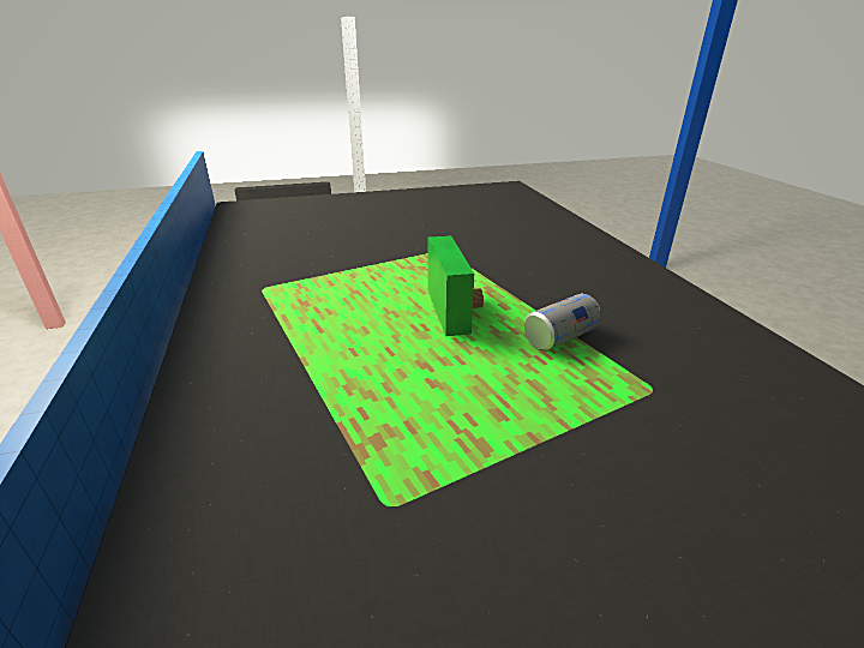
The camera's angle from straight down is 59°.
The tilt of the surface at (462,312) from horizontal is 90°.
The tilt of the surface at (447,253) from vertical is 90°.
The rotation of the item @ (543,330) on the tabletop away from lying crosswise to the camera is 35°.
